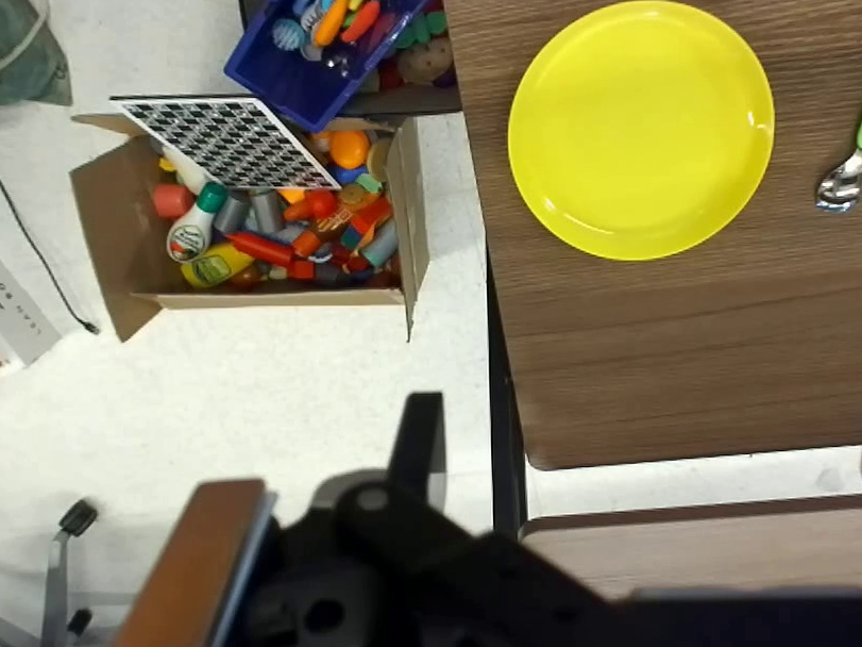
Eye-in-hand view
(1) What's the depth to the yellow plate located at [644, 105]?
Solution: 55.8 centimeters.
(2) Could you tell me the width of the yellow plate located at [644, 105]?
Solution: 18.7 centimeters.
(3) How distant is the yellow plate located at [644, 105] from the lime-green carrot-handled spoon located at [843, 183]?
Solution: 15.6 centimeters.
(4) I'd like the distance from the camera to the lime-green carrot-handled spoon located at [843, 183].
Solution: 56.8 centimeters.
